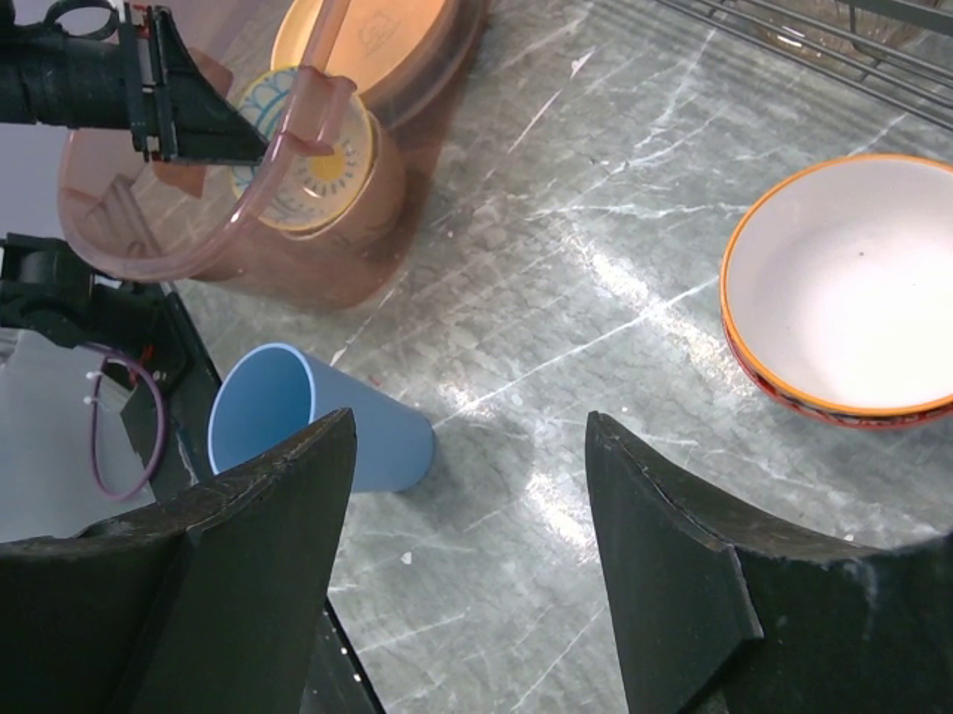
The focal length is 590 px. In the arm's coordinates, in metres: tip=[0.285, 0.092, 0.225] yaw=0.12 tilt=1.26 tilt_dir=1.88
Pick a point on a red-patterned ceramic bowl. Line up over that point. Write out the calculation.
Red-patterned ceramic bowl: pixel (839, 264)
Where the gripper would land: (674, 499)
Gap right in the picture ≈ 0.098 m
Gap up in the picture ≈ 0.103 m
Picture right, in the arm's axes = (cos(yaw), sin(yaw)) = (cos(0.12), sin(0.12)) = (0.993, 0.120)
Picture up, in the arm's axes = (-sin(yaw), cos(yaw)) = (-0.120, 0.993)
Move = gap right × picture right + gap up × picture up = 0.098 × (0.993, 0.120) + 0.103 × (-0.120, 0.993) = (0.085, 0.114) m
Target = tip + move = (0.285, 0.092) + (0.085, 0.114) = (0.370, 0.206) m
Length of the move = √(0.085² + 0.114²) = 0.142 m
Lined up already (within 0.02 m)? 0.142 ≥ 0.02, so no
